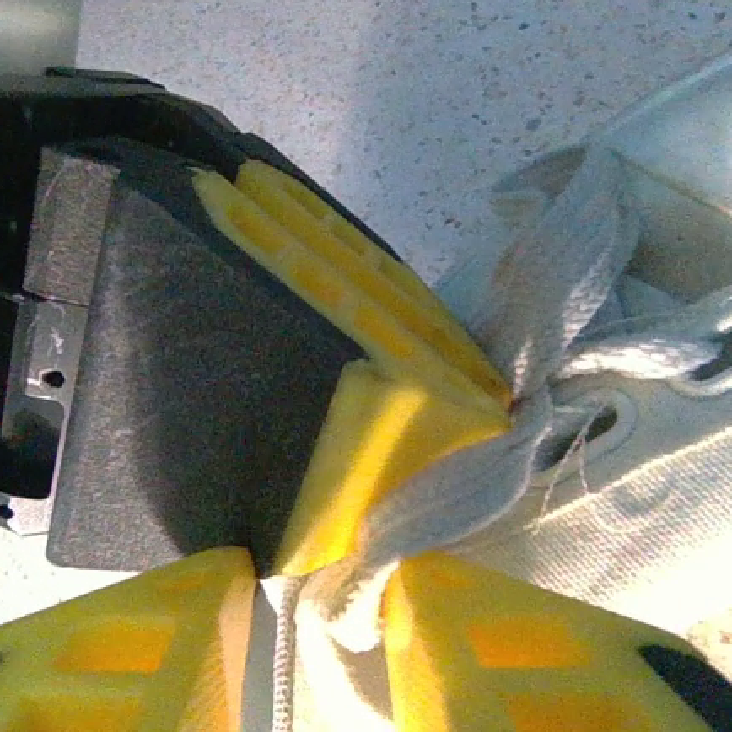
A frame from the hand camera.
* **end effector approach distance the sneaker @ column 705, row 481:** 1.8 centimeters
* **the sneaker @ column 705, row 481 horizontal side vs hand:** right
